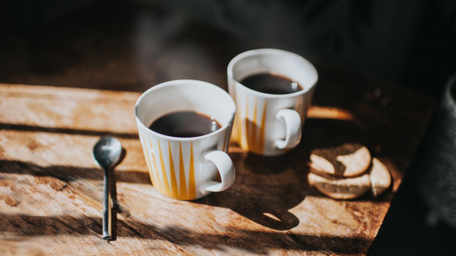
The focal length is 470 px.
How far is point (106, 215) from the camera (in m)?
0.394
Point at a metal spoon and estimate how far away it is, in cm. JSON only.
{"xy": [107, 161], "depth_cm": 44.1}
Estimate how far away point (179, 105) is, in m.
0.438
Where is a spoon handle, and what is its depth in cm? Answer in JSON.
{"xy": [107, 206], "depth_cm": 40.0}
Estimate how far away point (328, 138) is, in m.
0.492
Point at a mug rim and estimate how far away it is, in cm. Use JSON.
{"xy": [182, 83], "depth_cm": 42.8}
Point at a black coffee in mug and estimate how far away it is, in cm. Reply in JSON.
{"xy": [185, 124], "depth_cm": 42.0}
